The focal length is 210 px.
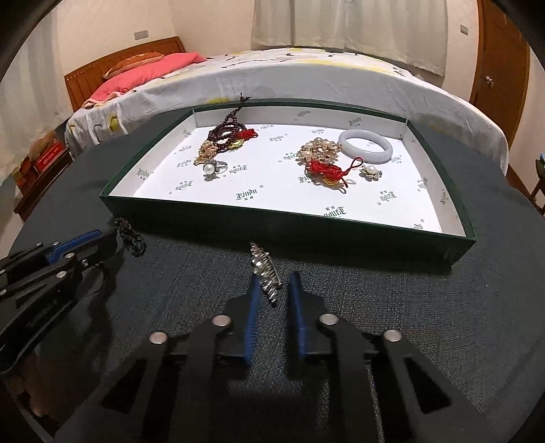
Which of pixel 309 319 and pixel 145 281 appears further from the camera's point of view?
pixel 145 281

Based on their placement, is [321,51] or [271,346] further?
[321,51]

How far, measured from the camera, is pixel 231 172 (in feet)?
0.670

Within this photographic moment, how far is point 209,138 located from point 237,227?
0.545 feet

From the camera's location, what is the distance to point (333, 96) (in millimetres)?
390

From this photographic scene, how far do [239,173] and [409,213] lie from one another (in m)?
0.165

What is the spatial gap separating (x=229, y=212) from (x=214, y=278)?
0.046 meters

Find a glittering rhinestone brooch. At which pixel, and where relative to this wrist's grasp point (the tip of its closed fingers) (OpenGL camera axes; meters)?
(265,269), offset (-0.007, 0.010, -0.002)

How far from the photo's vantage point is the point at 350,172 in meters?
0.193

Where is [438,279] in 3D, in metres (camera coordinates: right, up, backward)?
(0.121, -0.038, -0.116)

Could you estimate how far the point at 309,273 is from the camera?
0.131 metres

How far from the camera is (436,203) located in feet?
0.506

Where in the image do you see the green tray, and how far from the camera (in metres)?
(273, 217), 0.121 metres

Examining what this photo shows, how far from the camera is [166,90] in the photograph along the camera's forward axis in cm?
48.9

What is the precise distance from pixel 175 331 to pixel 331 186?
0.169 m

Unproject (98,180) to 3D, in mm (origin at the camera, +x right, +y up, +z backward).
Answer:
(-283, 76, -239)

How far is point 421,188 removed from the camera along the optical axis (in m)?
0.175

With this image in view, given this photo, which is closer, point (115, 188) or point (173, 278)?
point (173, 278)

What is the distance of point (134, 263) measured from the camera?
0.142m
